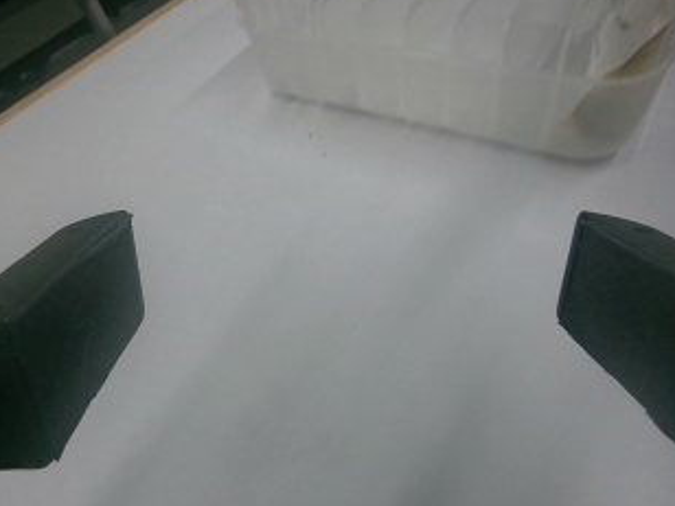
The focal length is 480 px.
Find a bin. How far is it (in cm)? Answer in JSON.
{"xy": [467, 62], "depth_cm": 20.7}
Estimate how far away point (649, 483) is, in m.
0.140
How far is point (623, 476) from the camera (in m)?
0.143
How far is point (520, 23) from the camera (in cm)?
18.3
